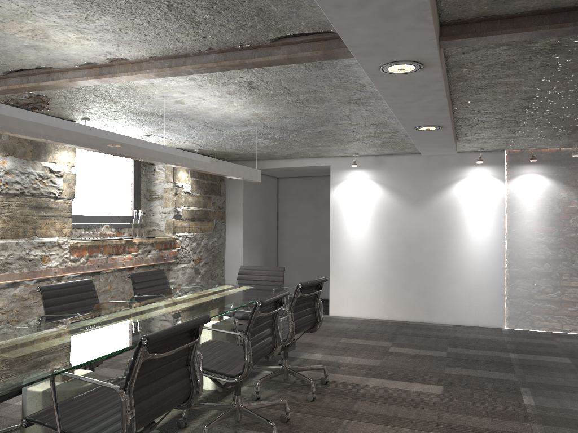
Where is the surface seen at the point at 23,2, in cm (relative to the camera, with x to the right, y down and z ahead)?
(-109, -88, 205)

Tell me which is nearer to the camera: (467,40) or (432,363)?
(467,40)

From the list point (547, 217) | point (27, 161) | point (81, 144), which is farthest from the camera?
point (27, 161)

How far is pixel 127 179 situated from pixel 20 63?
3.01 m

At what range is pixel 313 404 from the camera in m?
3.45

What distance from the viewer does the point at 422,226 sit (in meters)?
6.36

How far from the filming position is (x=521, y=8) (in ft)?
6.78

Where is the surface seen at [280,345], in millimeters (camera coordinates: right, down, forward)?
(-55, 815, 3164)

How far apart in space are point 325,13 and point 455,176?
4.84 m

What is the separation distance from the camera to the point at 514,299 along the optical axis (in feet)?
15.5

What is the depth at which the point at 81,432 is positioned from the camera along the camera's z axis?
6.36 ft

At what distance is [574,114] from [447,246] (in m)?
4.37

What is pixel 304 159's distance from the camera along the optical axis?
691 cm

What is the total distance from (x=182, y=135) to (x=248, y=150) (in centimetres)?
126

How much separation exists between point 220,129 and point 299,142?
1063 mm

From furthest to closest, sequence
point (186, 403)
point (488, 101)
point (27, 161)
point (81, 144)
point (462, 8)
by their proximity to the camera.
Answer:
point (27, 161), point (488, 101), point (81, 144), point (186, 403), point (462, 8)

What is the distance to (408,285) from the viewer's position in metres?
6.41

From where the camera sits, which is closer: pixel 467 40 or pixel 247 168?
pixel 467 40

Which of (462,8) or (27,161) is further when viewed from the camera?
(27,161)

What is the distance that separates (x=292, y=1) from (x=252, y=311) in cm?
157

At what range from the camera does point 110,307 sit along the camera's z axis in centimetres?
317

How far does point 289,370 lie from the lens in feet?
12.3

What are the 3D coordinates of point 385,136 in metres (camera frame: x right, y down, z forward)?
(1.00, -0.82, 5.16)
